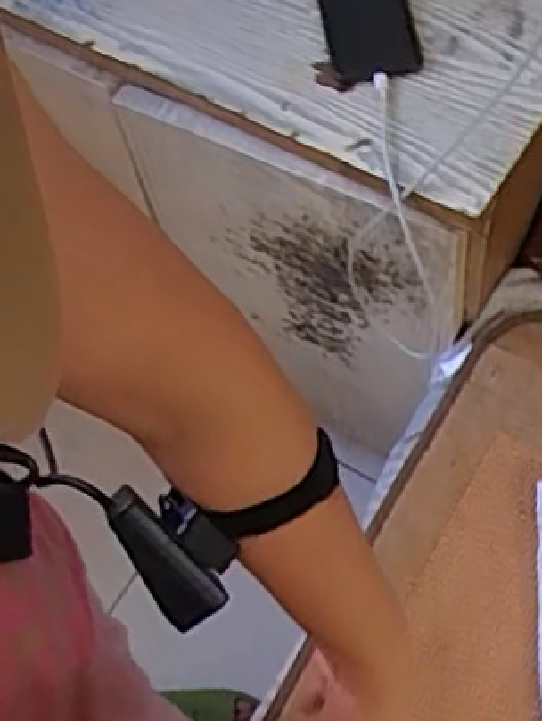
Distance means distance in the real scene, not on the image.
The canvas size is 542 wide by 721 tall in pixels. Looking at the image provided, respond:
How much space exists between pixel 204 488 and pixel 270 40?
52.9cm

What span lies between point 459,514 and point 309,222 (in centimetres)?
29.7

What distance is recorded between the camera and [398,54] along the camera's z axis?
0.84 m

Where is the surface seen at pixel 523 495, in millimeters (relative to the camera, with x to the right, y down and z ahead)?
(224, 117, 892)

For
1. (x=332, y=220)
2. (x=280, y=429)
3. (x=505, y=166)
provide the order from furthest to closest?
(x=332, y=220)
(x=505, y=166)
(x=280, y=429)

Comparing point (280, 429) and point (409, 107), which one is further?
point (409, 107)

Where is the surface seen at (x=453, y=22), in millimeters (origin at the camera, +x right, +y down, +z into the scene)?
(164, -303, 868)

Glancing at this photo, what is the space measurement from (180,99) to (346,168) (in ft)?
0.56

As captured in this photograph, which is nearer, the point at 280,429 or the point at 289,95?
the point at 280,429

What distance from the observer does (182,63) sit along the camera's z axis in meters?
0.87

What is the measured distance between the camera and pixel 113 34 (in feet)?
2.90

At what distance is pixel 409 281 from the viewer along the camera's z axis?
91.1cm

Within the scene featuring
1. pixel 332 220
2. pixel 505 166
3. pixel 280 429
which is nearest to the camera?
pixel 280 429

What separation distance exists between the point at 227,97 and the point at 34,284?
0.63 m

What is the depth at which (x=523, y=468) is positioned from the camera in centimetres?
90.7

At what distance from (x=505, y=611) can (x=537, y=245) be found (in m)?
0.36

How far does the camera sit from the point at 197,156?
3.034 feet

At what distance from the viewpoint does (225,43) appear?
876 millimetres

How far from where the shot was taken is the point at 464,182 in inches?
31.00

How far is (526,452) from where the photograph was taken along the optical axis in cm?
91.1

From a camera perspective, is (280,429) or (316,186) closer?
(280,429)

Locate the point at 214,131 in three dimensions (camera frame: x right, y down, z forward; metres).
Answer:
(-0.050, -0.207, 0.887)

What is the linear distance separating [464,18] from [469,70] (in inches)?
2.57
